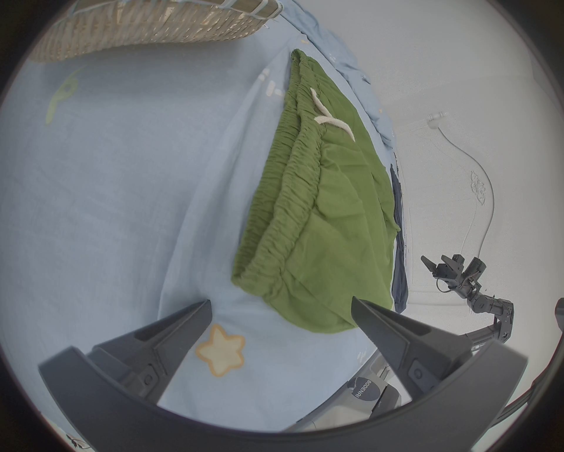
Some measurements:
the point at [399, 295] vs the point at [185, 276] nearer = The point at [185, 276]
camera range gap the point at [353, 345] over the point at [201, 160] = 114 millimeters
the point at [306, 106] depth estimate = 133 millimeters
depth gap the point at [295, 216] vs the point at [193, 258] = 21 millimeters
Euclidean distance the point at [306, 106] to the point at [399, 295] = 688 millimeters
